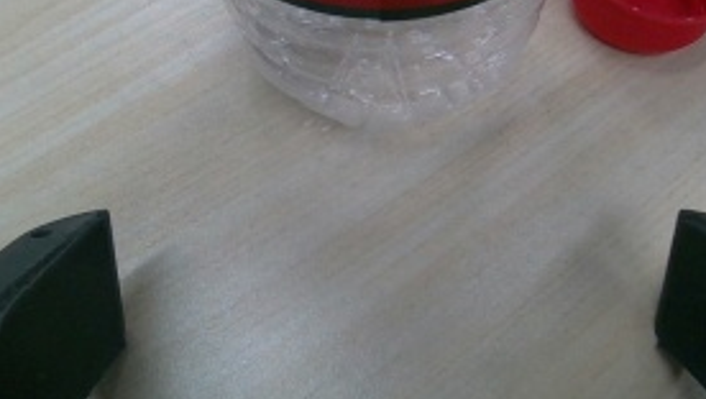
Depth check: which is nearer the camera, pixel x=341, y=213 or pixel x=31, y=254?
Pixel x=31, y=254.

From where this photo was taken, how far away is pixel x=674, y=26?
11.7 cm.

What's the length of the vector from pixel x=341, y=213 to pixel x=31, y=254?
5.6 cm.

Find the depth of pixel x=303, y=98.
11.4 cm.

